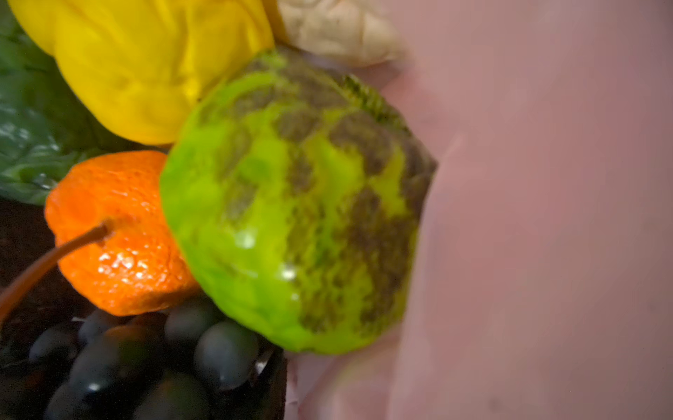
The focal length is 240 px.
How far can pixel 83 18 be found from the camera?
0.199 feet

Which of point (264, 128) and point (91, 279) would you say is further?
point (91, 279)

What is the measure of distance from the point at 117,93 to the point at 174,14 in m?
0.026

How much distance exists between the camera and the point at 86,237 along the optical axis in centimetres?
7.4

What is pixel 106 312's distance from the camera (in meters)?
0.093

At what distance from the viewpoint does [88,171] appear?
0.263 feet

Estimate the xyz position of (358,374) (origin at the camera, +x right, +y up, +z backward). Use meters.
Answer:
(0.015, -0.059, -0.100)

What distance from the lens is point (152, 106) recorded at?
69mm

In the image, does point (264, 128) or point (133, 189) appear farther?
point (133, 189)

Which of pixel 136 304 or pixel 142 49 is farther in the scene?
pixel 136 304

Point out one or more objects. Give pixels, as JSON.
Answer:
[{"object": "mottled green fruit", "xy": [292, 203]}, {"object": "film", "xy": [546, 218]}]

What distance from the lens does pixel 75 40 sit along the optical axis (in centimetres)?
6.2

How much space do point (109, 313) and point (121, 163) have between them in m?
0.056

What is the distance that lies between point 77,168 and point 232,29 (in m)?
0.070

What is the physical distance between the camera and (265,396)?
70 millimetres

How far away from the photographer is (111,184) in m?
0.078

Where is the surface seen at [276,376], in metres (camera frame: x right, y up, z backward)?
(-0.016, -0.047, -0.078)

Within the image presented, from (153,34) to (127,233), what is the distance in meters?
0.057
